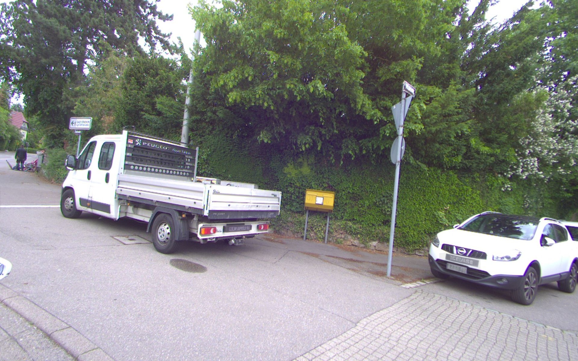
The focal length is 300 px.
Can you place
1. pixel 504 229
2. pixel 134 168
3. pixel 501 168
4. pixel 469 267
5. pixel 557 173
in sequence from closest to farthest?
1. pixel 469 267
2. pixel 134 168
3. pixel 504 229
4. pixel 501 168
5. pixel 557 173

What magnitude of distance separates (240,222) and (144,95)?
6882mm

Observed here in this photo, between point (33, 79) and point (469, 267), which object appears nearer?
point (469, 267)

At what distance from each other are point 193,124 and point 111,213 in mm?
4159

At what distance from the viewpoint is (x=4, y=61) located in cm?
1535

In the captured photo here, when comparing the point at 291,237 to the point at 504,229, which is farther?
the point at 291,237

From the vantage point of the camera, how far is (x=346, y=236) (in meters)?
9.05

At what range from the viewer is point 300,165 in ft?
29.5

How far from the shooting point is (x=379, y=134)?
8.25m

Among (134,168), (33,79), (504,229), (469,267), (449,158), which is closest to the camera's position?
(469,267)

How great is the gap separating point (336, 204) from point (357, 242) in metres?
1.31

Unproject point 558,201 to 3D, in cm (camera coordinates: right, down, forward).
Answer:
(1051, 49, 1162)

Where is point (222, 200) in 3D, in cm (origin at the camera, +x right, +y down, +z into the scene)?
(-115, 20, 501)

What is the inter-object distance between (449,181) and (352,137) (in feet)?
10.7

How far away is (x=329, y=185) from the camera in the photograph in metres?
9.01

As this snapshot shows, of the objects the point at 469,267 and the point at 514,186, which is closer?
the point at 469,267

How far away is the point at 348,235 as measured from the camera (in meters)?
9.08

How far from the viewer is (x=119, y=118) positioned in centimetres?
1183

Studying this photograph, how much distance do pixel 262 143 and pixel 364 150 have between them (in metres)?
3.15

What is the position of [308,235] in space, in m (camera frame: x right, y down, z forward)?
(0.56, 1.39, 9.11)

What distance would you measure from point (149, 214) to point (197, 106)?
4364 mm

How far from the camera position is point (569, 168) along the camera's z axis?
1108 cm

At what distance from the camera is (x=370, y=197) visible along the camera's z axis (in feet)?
29.0
